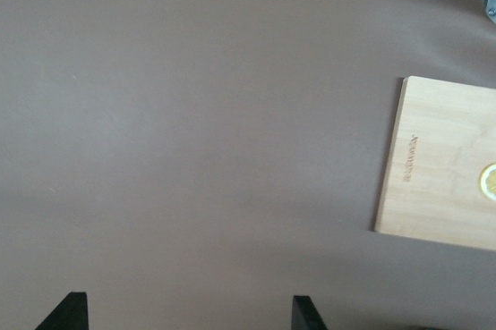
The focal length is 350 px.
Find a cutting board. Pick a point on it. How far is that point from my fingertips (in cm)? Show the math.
Where the fingertips would meet: at (190, 314), depth ~ 16.4 cm
Cutting board: at (439, 188), depth ~ 52.6 cm
Forward = object depth - fingertip depth = 52.6 - 16.4 = 36.2 cm
Right of the fingertips ~ 35.7 cm
Down from the fingertips ~ -5.5 cm
Distance = sqrt(forward**2 + right**2 + down**2) = sqrt(36.2**2 + 35.7**2 + (-5.5)**2) = 51.1 cm
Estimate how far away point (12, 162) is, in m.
0.53
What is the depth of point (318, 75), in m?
0.53
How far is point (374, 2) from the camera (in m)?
0.52
